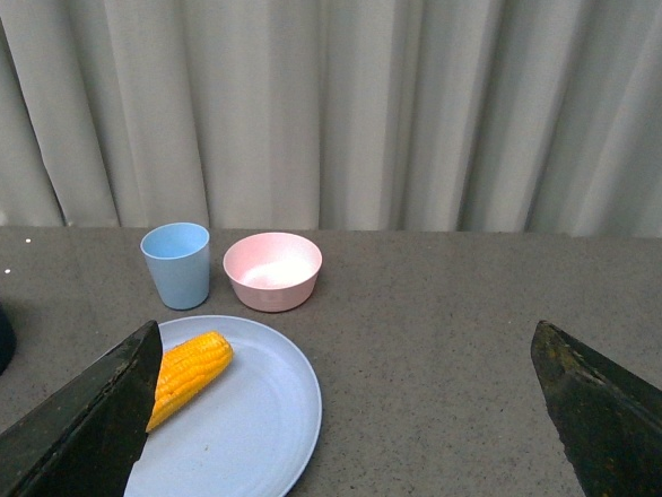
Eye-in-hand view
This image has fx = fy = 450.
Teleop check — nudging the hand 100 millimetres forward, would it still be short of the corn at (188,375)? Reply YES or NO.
YES
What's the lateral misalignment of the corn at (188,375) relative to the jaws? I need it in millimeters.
109 millimetres to the left
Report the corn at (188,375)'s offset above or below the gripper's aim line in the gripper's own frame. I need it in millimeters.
240 millimetres down
